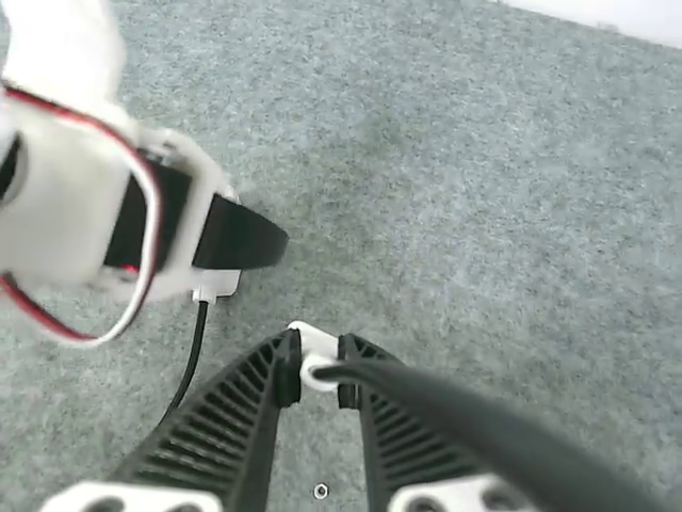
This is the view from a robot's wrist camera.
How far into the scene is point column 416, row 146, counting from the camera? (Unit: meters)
I'd say 0.273 m.
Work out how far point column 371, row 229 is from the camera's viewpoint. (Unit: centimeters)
It's about 25.0 cm away.
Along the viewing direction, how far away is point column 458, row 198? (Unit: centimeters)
About 25.8 cm from the camera.
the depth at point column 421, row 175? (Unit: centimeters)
26.5 cm from the camera.
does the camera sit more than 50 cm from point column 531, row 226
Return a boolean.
False
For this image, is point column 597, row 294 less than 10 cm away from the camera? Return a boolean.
False
